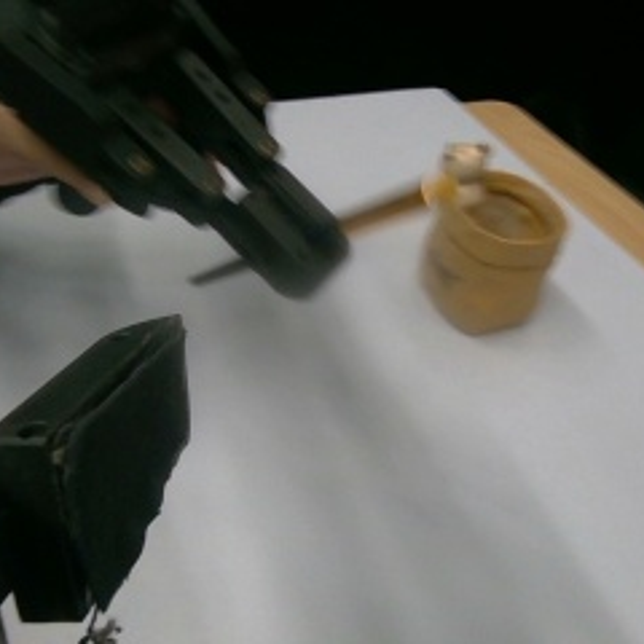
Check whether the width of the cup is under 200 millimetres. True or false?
True.
